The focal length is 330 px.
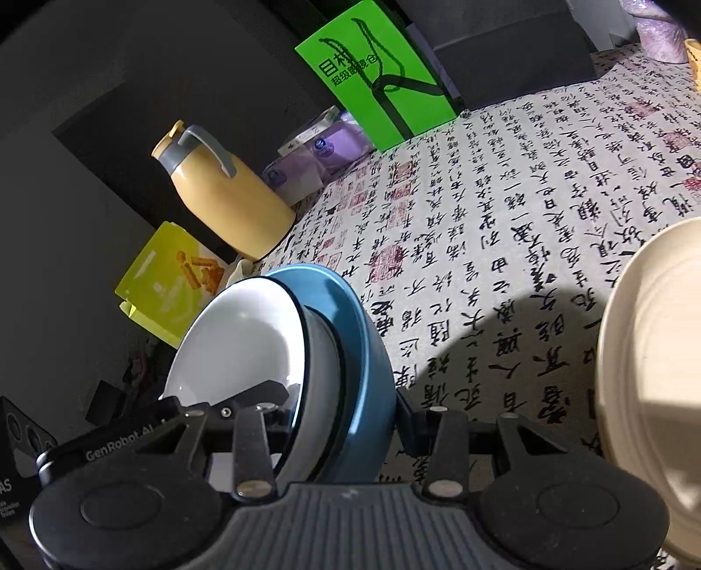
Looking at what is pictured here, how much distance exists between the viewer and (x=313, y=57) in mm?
461

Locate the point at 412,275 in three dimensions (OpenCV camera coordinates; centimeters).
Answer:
(6.4, -4.4, 33.8)

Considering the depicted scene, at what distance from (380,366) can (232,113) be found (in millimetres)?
3269

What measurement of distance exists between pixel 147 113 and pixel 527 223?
3673mm

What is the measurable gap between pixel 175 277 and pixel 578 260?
631 millimetres

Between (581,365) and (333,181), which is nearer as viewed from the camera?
(581,365)

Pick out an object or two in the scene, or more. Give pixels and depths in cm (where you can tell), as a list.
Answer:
- white bowl [237, 347]: 17.7 cm
- cream plate [649, 377]
- blue plate [351, 342]

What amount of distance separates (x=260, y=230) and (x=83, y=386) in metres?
2.21

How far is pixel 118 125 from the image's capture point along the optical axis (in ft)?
7.07

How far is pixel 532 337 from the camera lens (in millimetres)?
214

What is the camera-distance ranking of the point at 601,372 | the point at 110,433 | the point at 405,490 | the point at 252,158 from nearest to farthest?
the point at 405,490 < the point at 110,433 < the point at 601,372 < the point at 252,158

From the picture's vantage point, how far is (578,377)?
6.85 inches

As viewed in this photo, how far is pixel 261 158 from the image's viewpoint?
286.3cm

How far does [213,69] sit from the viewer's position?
6.984 ft

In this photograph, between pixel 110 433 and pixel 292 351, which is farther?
pixel 292 351

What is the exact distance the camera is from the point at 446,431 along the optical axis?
8.6 centimetres

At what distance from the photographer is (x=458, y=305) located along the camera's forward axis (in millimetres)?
277

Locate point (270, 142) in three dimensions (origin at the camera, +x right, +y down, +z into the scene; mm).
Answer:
(-773, -1666, 2737)
